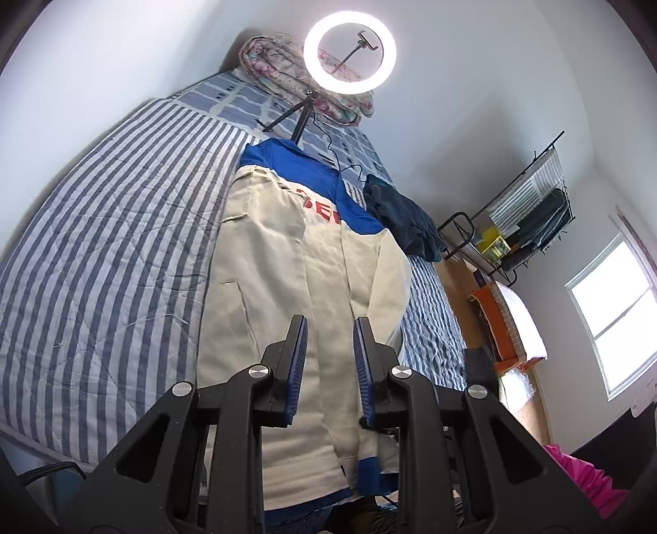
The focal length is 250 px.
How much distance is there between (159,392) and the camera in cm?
18.4

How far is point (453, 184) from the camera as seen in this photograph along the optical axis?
202.8 cm

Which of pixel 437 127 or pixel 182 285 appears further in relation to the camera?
pixel 437 127

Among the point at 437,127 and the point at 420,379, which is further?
the point at 437,127

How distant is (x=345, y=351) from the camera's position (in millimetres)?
353

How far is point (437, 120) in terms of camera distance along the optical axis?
1573mm

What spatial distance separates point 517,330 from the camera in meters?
1.397

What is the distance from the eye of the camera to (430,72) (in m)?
1.287

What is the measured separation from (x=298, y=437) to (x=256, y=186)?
0.378 m

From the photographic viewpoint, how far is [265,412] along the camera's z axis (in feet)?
0.203

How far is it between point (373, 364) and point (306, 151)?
2.644 ft

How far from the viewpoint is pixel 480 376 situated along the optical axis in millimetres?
191

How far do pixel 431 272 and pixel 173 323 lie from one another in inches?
28.12

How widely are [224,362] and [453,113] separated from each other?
6.797 ft

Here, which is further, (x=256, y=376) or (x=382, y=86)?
(x=382, y=86)

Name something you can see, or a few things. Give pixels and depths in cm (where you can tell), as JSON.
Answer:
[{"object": "folded floral blanket", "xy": [279, 70], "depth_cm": 91.5}, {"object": "dark garment", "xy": [403, 222], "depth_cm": 70.4}, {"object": "lit ring light", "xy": [350, 51]}, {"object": "bright window", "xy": [616, 316]}, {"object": "black wire rack", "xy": [524, 170]}]

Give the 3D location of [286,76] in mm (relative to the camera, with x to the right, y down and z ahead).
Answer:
(-200, -861, 947)

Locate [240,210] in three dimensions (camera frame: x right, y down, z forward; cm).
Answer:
(-13.2, -7.4, 35.8)
